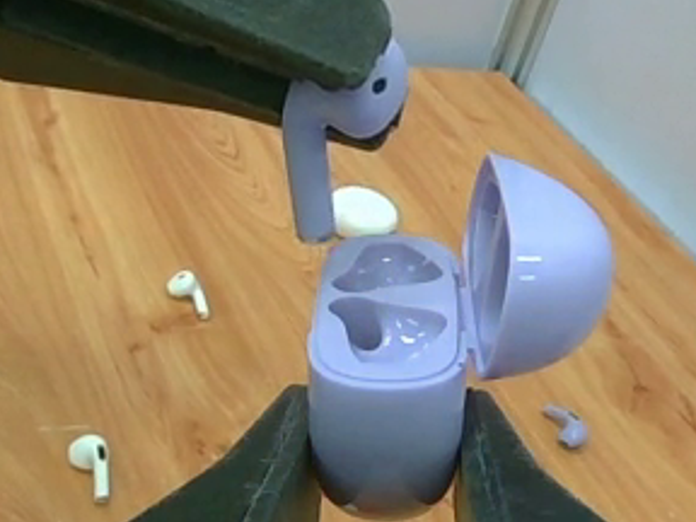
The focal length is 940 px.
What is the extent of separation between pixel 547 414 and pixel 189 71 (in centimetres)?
42.5

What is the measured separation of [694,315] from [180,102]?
582mm

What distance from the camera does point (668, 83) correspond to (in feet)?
2.561

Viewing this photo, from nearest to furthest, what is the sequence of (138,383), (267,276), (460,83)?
1. (138,383)
2. (267,276)
3. (460,83)

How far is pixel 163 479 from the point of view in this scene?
0.431 m

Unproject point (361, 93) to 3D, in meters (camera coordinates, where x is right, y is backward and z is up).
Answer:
(0.002, -0.130, 0.023)

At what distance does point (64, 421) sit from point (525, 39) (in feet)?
2.117

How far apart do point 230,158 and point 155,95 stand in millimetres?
523

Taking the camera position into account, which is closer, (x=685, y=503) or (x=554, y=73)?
(x=685, y=503)

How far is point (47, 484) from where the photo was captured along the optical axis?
414 millimetres

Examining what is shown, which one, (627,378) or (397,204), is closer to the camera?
(627,378)

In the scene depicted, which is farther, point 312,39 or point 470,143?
point 470,143

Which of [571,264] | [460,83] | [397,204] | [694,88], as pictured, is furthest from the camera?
[460,83]

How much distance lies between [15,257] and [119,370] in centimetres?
10.2

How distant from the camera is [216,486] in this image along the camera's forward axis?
102mm

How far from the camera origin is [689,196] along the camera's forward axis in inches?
30.13

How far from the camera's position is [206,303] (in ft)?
1.744

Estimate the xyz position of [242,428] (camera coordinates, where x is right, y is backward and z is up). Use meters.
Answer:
(-0.051, -0.467, -0.083)

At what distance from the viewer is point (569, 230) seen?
0.385 feet

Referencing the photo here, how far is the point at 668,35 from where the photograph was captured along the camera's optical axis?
77.8 centimetres

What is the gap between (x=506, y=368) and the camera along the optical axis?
11.8cm

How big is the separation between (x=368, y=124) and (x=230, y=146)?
1.840 ft

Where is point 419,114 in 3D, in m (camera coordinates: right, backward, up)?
(0.062, -0.808, 0.125)
